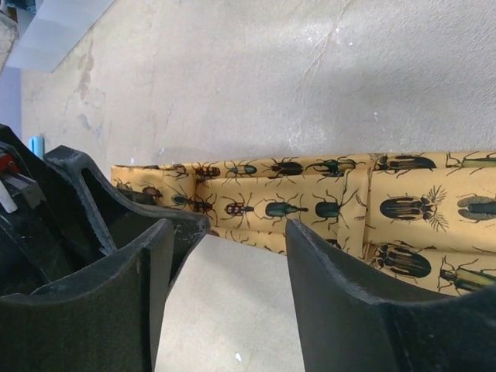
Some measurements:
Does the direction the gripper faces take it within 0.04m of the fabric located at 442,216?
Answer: no
